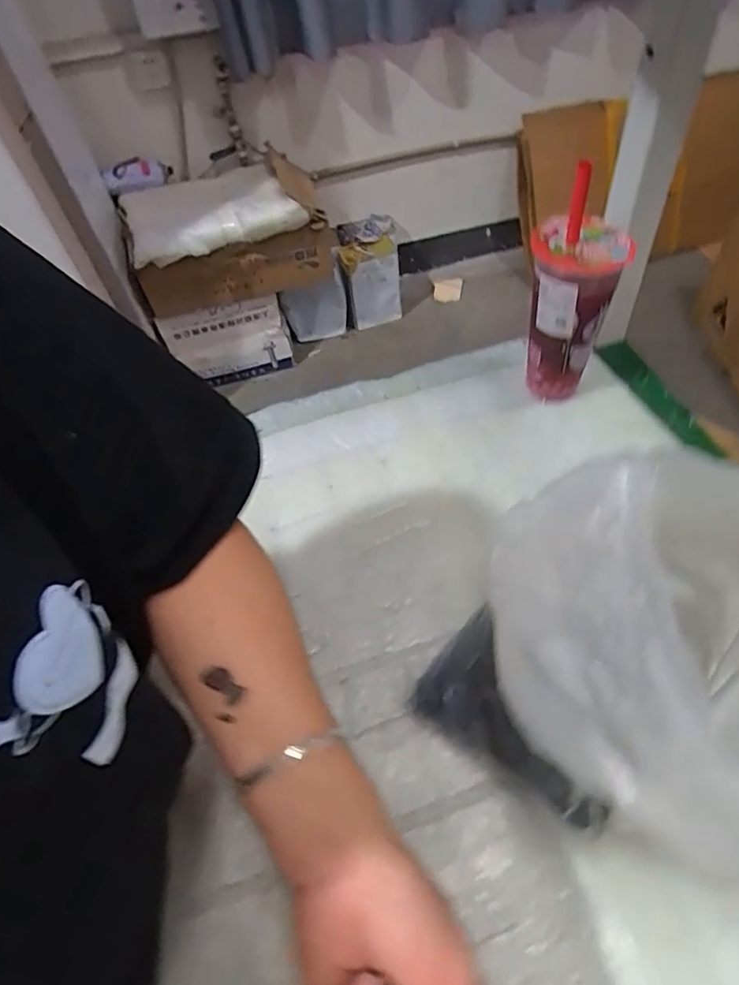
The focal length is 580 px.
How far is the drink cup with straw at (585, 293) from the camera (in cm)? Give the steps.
Endpoints: (585, 160), (546, 401)
Real size ≈ 23.9 cm
Size in the image = sqrt((585 - 546)^2 + (401 - 160)^2) = 244 px
Depth = focal length * real size / size in the image = 580 * 23.9 / 244 = 56.8 cm
